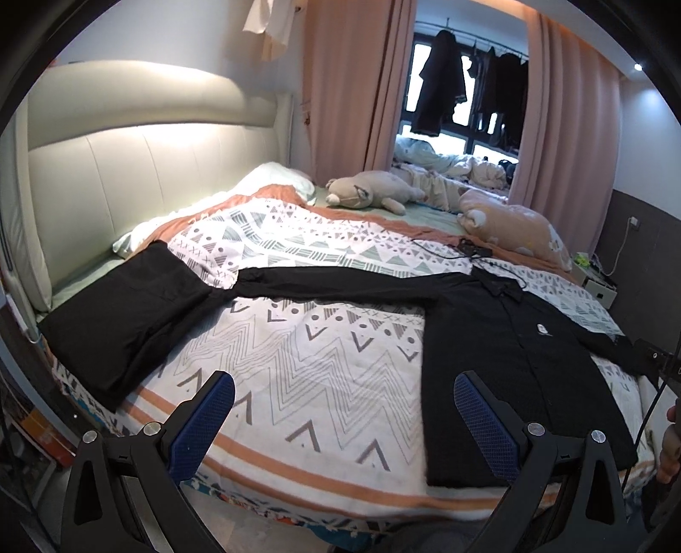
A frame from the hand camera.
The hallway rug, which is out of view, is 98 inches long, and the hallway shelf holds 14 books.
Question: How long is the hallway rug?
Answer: The hallway rug is 98 inches long.

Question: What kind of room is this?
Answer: A bedroom

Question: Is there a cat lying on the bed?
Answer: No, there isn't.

Question: What's the extra depth of the headboard located at x=149, y=169 beyond the folded black garment located at x=124, y=314?
Answer: 29.0 centimeters.

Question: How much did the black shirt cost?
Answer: The photo can't show what the shirt cost.

